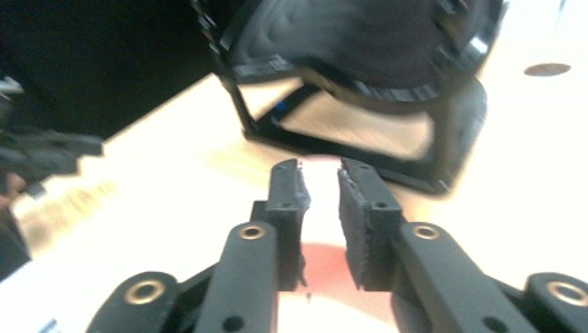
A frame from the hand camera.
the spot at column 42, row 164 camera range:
13 in
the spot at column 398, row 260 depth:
3 in
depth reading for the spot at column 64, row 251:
13 in
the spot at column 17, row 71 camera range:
37 in
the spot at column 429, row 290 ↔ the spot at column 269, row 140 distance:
13 in
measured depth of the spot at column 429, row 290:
2 in
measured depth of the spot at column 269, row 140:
15 in
